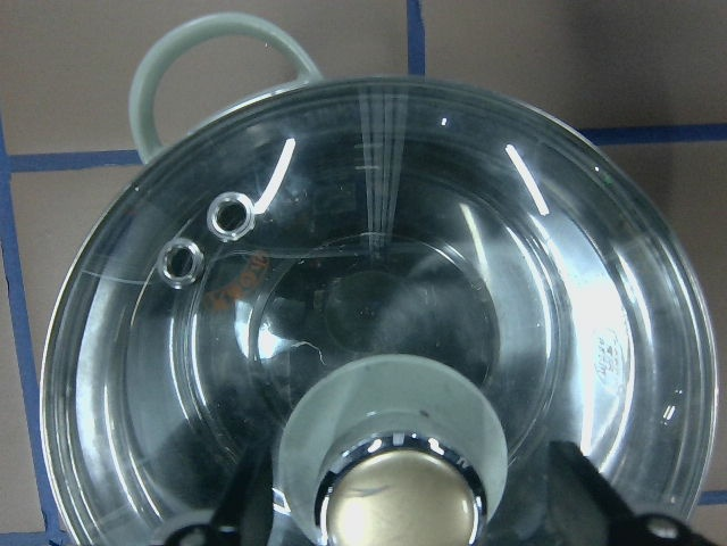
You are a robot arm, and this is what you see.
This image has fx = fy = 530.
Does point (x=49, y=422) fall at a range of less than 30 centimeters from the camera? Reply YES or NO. YES
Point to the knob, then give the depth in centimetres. (x=399, y=501), 13 centimeters
